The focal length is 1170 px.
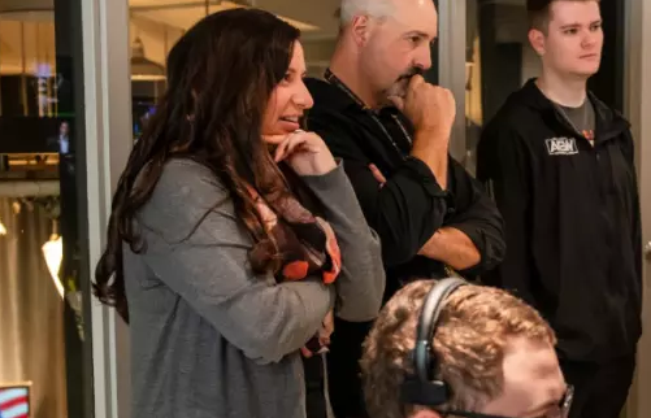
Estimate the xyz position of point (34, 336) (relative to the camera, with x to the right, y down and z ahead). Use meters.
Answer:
(-0.56, 0.25, 2.34)

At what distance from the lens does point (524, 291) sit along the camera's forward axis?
3.20m

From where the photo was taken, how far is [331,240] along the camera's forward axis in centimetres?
204

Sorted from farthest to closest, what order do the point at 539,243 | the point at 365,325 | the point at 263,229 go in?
the point at 539,243, the point at 365,325, the point at 263,229

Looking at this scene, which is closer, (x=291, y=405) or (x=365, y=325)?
(x=291, y=405)

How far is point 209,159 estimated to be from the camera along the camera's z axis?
1949 mm

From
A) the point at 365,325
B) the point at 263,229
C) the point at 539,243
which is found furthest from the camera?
the point at 539,243

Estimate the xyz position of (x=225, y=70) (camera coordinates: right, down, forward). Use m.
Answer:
(-0.16, -0.23, 1.99)

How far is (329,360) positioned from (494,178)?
0.99 m

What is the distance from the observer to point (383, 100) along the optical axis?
2.64 m

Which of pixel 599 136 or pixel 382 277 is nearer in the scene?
pixel 382 277

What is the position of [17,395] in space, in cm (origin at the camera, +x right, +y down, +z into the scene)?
(-58, 36, 229)

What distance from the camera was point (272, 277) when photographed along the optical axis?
6.33 feet

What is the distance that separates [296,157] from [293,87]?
0.41 feet

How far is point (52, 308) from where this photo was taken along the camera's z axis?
2366 mm

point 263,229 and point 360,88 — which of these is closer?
point 263,229

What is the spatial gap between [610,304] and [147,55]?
1503 mm

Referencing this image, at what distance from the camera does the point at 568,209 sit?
3.17 m

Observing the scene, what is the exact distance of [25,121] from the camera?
2.28m

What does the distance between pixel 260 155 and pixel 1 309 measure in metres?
0.64

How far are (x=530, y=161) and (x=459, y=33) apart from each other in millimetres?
404

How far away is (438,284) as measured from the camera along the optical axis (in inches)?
52.8

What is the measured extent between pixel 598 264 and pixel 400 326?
6.58ft
